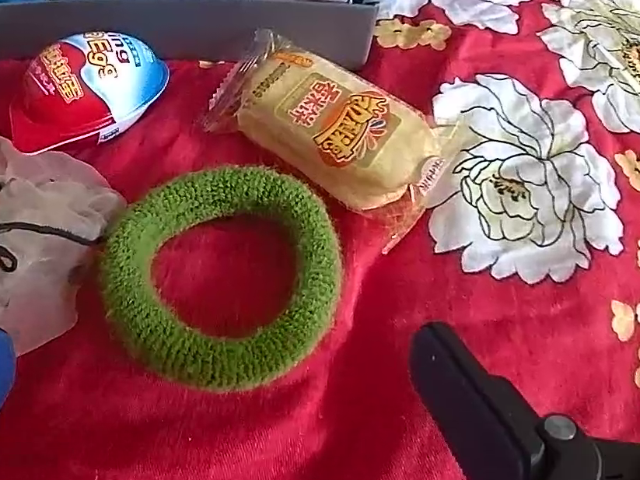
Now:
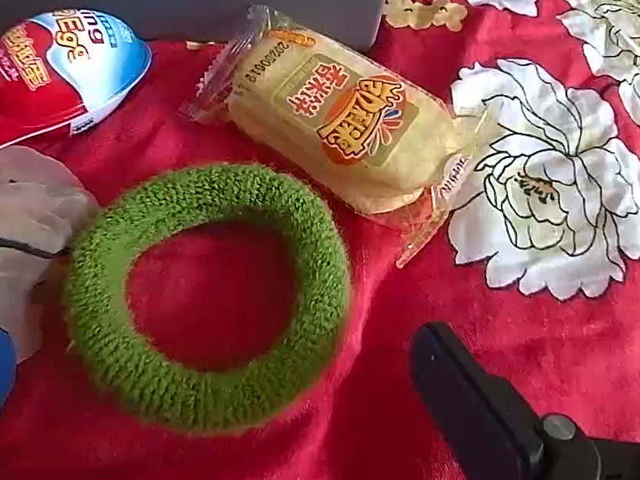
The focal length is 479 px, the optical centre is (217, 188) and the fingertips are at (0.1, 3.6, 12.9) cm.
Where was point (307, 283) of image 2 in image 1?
[305, 264]
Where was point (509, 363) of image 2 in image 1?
[481, 336]
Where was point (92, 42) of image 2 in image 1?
[119, 61]
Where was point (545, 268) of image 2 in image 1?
[515, 256]
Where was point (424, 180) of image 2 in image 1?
[405, 179]
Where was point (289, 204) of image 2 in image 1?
[290, 199]
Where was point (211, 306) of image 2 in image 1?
[224, 282]
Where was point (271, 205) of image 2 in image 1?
[275, 200]
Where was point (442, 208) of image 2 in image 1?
[420, 203]
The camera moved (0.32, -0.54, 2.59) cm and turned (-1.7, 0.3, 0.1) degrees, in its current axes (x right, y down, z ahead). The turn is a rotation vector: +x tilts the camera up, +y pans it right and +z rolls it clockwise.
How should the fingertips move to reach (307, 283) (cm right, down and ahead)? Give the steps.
In image 1: (305, 264)
Lens distortion: small
With the camera's turn undone = (305, 264) rotated by (1.7, -0.3, -0.1) degrees = (302, 249)
Shift in y = 249 - 283 = -34 px
Pixels from centre = 249 - 188 = 61 px
Depth = (focal length * move down - pixels from centre * move ahead) / shift = (479 * (-0.54) - 61 * 2.59) / (-34) = (-258.66 - 157.99) / (-34) = -416.65 / (-34) = 12.3 cm
Right of the camera = (x - centre x) * depth / focal length = (307 - 217) * 12.3 / 479 = 2.3 cm
Down from the camera = (y - centre y) * depth / focal length = (283 - 188) * 12.3 / 479 = 2.4 cm
From the fingertips = (right, down, depth) - fingertips = (2.3, 2.4, 12.3) - (0.1, 3.6, 12.9) = (2.2, -1.2, -0.6) cm
Between the fingers? maybe
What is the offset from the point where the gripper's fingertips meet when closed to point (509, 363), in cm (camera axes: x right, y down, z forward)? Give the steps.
In image 1: (481, 336)
Lens distortion: too large to triangulate
Estimated depth ~ 11.4 cm
Right of the camera ~ 8.5 cm
Down from the camera ~ 5.1 cm
From the fingertips = (right, down, depth) - fingertips = (8.5, 5.1, 11.4) - (0.1, 3.6, 12.9) = (8.4, 1.5, -1.5) cm
Between the fingers? no
